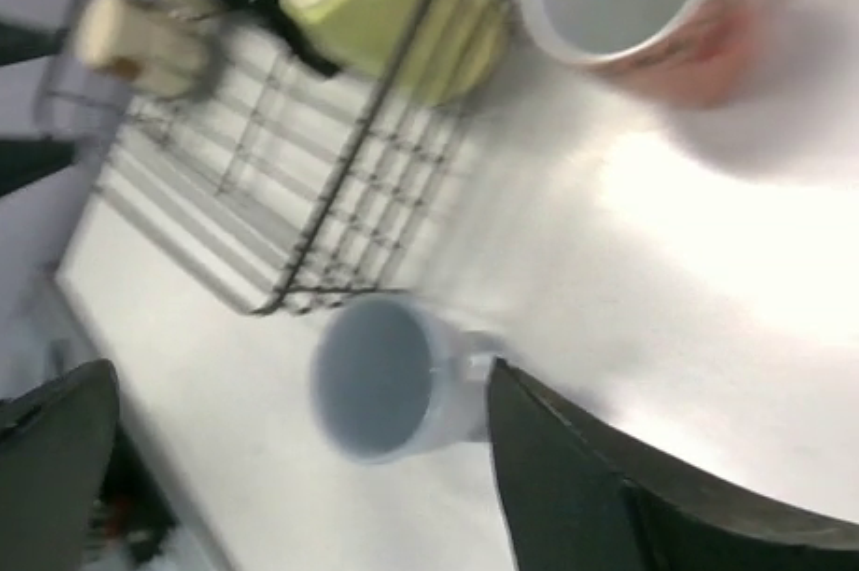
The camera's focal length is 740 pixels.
Gust hitting the dish rack at (x=286, y=185) on its outward-facing side: would it move left or right in the photo?
right

Suppose the image is cut in two down the middle and only the right piece is saved. Is the part of the dish rack at (x=286, y=185) in the saved piece?
no

